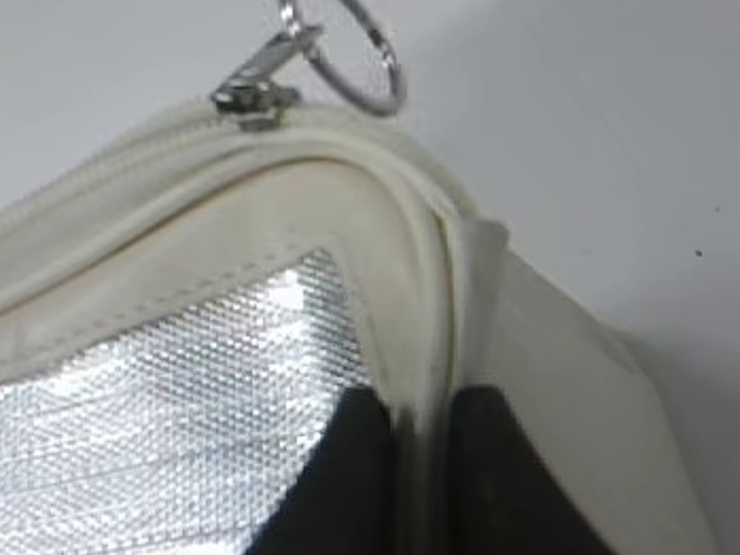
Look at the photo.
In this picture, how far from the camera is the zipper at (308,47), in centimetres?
30.2 centimetres
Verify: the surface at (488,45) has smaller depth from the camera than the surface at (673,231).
No
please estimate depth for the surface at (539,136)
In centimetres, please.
26.3 centimetres
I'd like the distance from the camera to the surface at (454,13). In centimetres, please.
28.8 centimetres
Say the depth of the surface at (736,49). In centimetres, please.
24.5 centimetres
